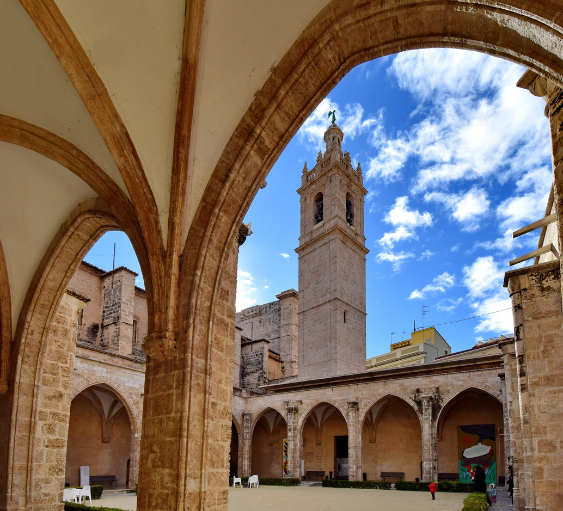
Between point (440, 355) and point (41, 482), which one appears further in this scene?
point (440, 355)

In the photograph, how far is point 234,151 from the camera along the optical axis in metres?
4.77

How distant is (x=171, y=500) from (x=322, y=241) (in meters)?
20.0

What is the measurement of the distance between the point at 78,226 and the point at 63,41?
10.4 ft

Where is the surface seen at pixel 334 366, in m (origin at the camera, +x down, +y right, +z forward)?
(5.04, 2.41, 20.92)

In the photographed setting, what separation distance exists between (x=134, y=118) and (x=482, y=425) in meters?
16.1

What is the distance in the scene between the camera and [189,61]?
4.29 meters

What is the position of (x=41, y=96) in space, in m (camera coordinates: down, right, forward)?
(-1.72, -2.58, 4.96)

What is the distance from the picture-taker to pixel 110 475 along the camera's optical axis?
16.1 meters

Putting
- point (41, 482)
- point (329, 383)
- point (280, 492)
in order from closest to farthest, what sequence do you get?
1. point (41, 482)
2. point (280, 492)
3. point (329, 383)

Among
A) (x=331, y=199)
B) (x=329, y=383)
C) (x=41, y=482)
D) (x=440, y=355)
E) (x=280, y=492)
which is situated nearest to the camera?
(x=41, y=482)

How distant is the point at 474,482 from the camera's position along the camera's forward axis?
1353 centimetres

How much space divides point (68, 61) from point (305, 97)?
7.24 ft

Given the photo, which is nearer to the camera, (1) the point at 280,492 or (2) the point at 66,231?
(2) the point at 66,231

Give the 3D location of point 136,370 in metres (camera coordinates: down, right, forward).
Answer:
(3.80, -4.76, 15.23)

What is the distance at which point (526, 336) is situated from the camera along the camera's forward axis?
19.6ft

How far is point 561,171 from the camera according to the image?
95.1 inches

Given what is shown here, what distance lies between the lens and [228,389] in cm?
483

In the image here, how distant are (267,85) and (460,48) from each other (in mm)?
1937

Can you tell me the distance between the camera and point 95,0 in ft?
13.0

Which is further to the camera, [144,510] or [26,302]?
[26,302]

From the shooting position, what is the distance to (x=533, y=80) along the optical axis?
389cm

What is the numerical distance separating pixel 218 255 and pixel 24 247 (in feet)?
12.6
